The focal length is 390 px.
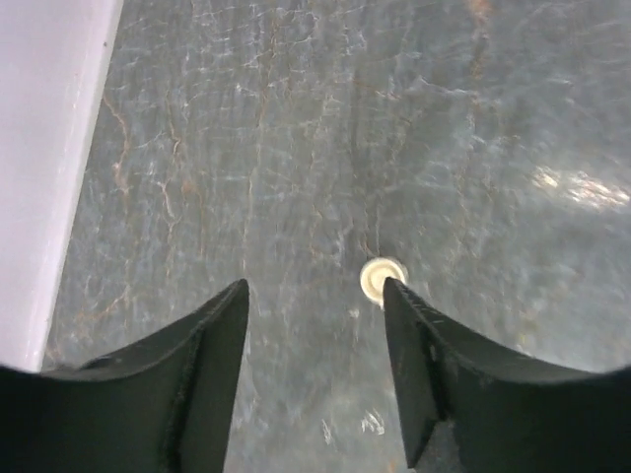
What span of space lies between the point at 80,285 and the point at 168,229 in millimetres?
144

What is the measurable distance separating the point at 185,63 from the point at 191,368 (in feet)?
1.151

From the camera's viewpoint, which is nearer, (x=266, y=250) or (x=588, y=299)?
(x=588, y=299)

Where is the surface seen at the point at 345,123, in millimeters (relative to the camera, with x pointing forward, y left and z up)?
(311, -20, 92)

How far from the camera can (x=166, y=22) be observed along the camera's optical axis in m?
0.368

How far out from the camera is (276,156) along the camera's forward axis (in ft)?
1.098

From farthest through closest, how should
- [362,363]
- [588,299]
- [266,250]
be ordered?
[266,250] > [362,363] > [588,299]

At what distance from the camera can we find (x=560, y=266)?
10.37 inches

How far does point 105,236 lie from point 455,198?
355 millimetres

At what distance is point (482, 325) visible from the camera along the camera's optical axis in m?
0.283

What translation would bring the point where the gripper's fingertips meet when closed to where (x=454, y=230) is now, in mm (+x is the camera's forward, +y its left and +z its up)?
(137, -100, 25)

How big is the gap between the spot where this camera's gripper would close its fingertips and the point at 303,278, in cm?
18.5

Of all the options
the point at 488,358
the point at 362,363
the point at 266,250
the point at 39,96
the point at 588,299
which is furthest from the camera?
the point at 39,96

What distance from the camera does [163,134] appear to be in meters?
0.377

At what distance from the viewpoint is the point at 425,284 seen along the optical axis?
0.296 meters

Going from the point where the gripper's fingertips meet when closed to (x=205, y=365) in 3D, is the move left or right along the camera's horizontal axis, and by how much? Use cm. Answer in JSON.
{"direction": "left", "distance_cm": 2.8}

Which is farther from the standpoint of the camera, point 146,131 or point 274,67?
point 146,131

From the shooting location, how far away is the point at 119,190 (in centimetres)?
40.2

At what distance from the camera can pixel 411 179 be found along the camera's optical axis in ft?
0.969

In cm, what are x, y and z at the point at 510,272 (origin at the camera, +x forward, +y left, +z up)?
(27.5, -13.5, -2.5)

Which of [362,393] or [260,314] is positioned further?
[260,314]

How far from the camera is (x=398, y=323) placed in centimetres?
13.1

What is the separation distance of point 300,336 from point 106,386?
0.292 meters

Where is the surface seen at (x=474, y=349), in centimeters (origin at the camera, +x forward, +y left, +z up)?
(8.2, -3.3, -2.4)

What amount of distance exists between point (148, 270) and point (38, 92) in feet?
0.671

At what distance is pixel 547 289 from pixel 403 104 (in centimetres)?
16.9

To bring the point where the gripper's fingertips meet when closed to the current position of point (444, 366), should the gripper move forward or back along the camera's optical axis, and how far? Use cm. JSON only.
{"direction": "back", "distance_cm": 6.4}
